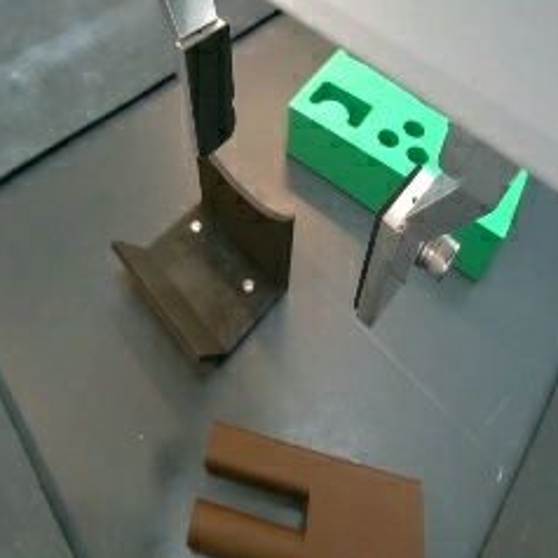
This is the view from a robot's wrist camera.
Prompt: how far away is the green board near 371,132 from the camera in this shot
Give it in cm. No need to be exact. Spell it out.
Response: thirty-eight centimetres

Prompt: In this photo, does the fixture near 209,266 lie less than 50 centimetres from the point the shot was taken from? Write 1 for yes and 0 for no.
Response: 1

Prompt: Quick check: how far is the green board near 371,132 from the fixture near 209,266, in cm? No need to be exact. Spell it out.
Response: nineteen centimetres

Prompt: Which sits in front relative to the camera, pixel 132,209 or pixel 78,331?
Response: pixel 78,331

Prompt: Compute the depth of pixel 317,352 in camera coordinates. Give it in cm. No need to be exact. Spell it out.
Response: thirty-two centimetres

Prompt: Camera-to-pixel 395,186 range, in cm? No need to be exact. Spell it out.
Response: thirty-six centimetres

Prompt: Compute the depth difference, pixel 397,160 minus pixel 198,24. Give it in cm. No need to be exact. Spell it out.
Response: twenty-two centimetres

